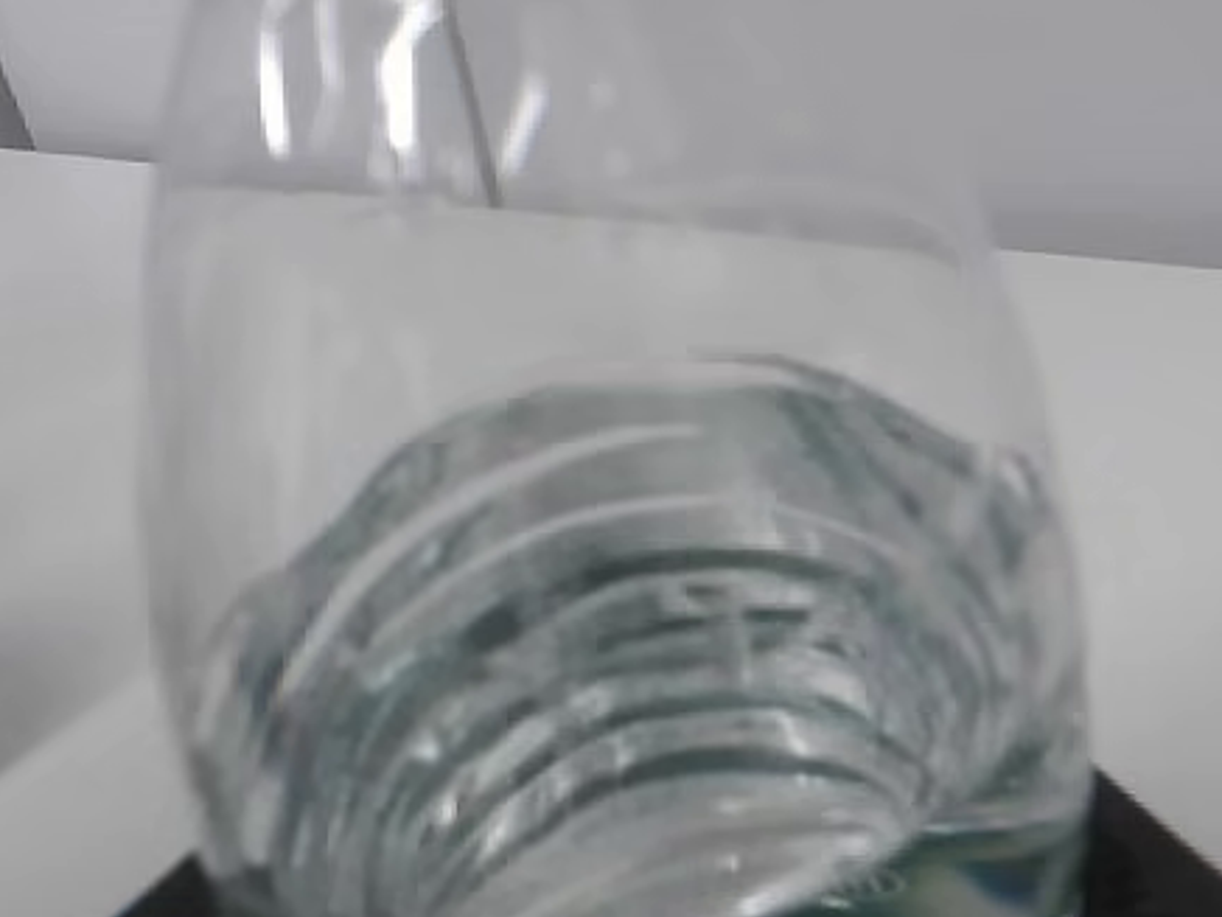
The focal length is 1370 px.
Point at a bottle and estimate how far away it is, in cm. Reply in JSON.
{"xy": [578, 262], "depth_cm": 41.9}
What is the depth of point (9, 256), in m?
0.529
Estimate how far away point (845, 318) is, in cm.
36.0
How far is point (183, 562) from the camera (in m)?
0.313
